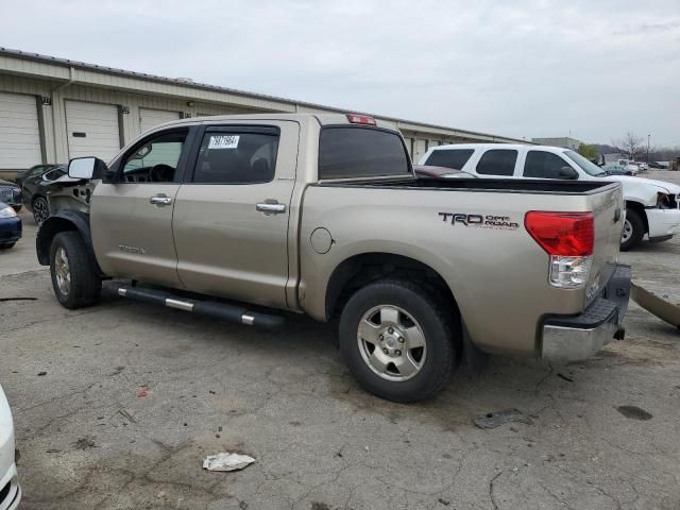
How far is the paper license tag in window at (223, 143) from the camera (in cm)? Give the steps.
Edge pixels: (208, 142), (238, 141)
True span ~ 24.2 cm
Apparent span = sqrt((238 - 208)**2 + (142 - 141)**2) = 30 px
Focal length ~ 550 px
Distance = focal length * true span / apparent span = 550 * 24.2 / 30 = 443.7 cm
